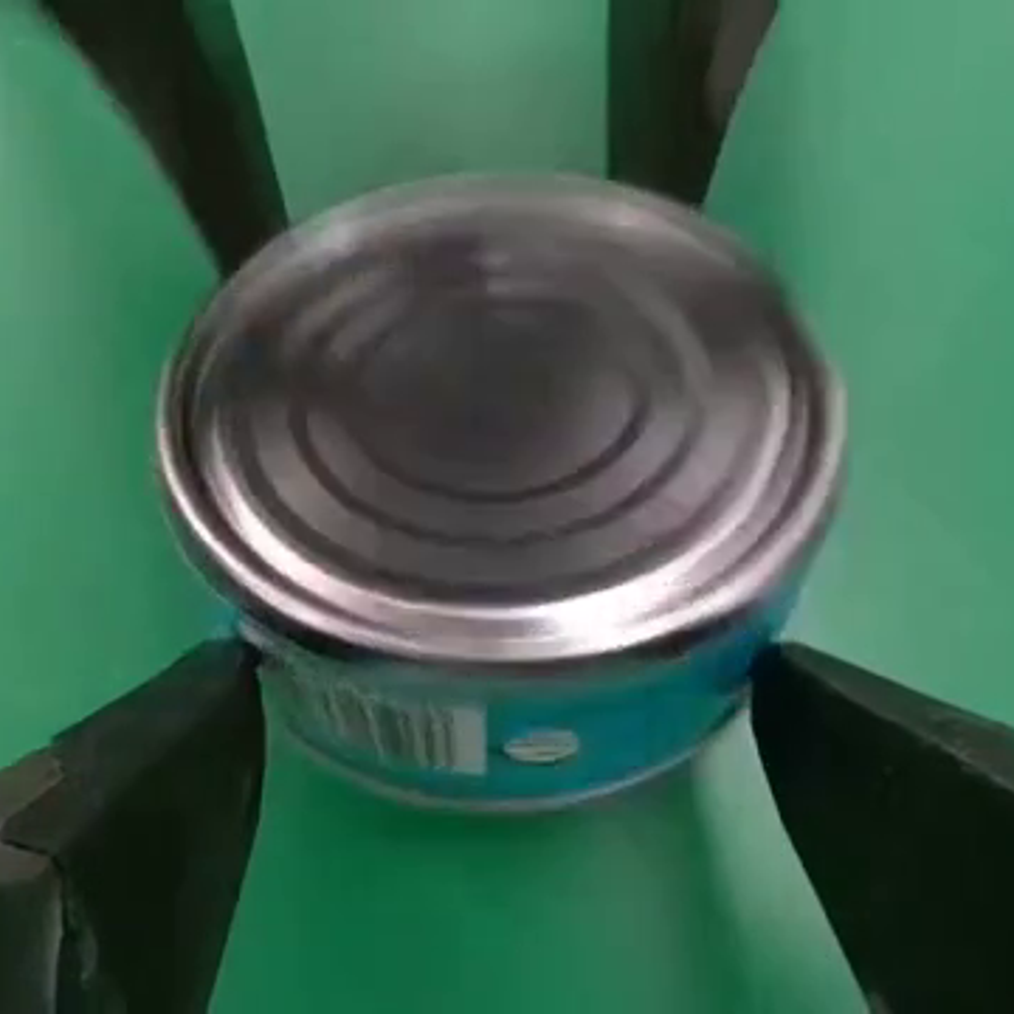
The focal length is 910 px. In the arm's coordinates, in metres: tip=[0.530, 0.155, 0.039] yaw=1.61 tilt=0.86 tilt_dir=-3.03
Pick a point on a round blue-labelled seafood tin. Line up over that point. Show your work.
Round blue-labelled seafood tin: at (505, 404)
Spot straight below the gripper: (521, 666)
Offset right in the picture ≈ 0.000 m
Offset up in the picture ≈ 0.022 m
Picture right, in the arm's axes = (cos(yaw), sin(yaw)) = (cos(1.61), sin(1.61)) = (-0.039, 0.999)
Picture up, in the arm's axes = (-sin(yaw), cos(yaw)) = (-0.999, -0.039)
Move = offset right × picture right + offset up × picture up = 0.000 × (-0.039, 0.999) + 0.022 × (-0.999, -0.039) = (-0.022, -0.001) m
Target = tip + move = (0.530, 0.155) + (-0.022, -0.001) = (0.508, 0.154) m
Length of the move = √((-0.022)² + (-0.001)²) = 0.022 m
Lined up already (within 0.02 m)? 0.022 ≥ 0.02, so no
